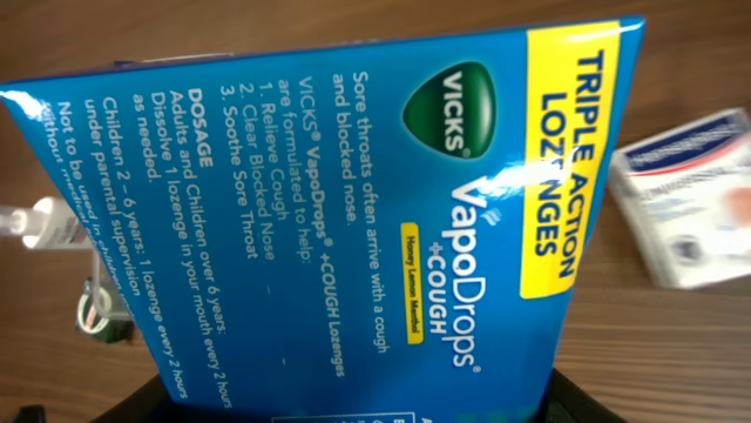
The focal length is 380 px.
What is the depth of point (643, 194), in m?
0.269
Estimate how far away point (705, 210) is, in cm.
25.6
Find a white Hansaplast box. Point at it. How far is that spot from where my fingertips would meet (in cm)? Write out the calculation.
Where the fingertips would meet: pixel (371, 350), depth ≈ 9.5 cm
White Hansaplast box: pixel (678, 172), depth ≈ 26.3 cm
Forward = object depth − fingertip depth = 26.3 − 9.5 = 16.8 cm
Right of the fingertips ≈ 21.4 cm
Down from the fingertips ≈ -6.1 cm
Total distance = √(forward² + right² + down²) = √(16.8² + 21.4² + (-6.1)²) = 27.9 cm
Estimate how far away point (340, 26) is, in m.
0.410
